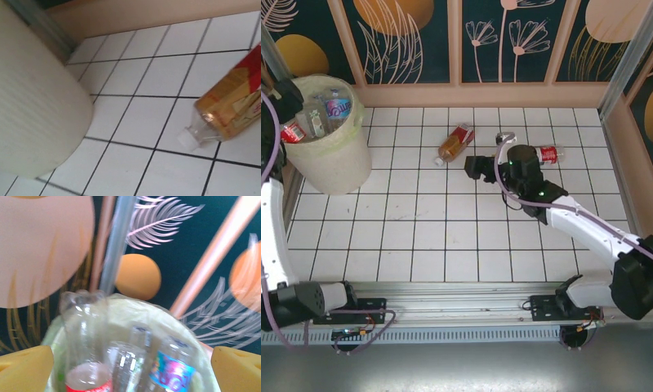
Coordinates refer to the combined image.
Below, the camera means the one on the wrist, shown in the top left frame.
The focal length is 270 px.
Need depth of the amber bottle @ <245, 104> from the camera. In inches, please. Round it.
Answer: 12 in
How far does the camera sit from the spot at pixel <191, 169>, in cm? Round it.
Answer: 35 cm
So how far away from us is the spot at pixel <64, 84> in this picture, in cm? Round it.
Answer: 50 cm
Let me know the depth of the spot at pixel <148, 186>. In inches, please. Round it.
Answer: 15 in
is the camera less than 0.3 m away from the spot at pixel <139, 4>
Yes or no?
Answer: no
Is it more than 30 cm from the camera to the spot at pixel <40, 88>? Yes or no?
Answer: yes
